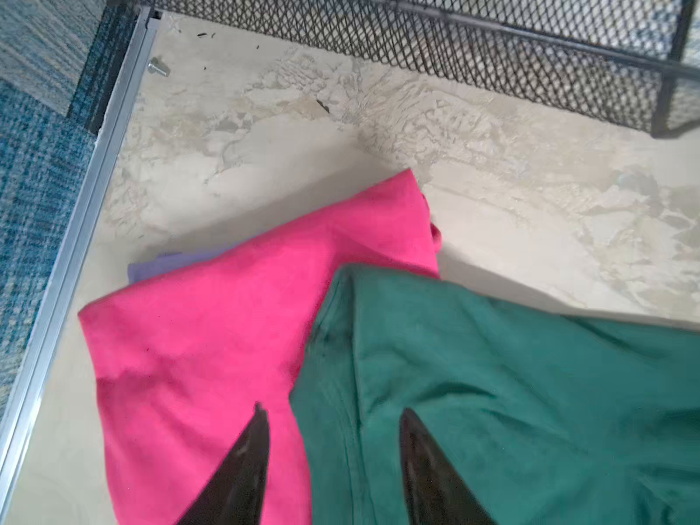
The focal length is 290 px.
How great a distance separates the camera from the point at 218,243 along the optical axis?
0.762 feet

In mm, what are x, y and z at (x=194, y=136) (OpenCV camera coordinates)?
(-133, -100, 240)

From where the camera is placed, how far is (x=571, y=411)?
0.726 ft

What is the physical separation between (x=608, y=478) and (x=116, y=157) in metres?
0.445

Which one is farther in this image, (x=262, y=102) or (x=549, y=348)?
(x=262, y=102)

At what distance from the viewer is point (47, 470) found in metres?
0.215

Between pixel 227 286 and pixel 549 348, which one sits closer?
pixel 227 286

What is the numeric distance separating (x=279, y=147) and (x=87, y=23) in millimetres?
216

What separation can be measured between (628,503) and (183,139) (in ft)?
1.384

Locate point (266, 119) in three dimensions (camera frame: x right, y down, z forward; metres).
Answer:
(-0.072, -0.114, 0.243)

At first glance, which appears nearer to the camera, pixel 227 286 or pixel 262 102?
pixel 227 286

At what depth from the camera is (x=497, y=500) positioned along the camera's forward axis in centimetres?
20.6

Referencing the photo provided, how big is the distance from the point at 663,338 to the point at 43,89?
0.529m

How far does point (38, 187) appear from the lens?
244mm

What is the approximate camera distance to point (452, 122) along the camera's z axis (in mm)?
247

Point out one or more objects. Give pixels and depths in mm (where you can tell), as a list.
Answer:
- pink shirt (211,340): 183 mm
- lilac cloth (158,268)
- green shirt (544,409): 215 mm

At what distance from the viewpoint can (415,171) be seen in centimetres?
24.3

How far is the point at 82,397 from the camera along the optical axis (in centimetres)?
22.0
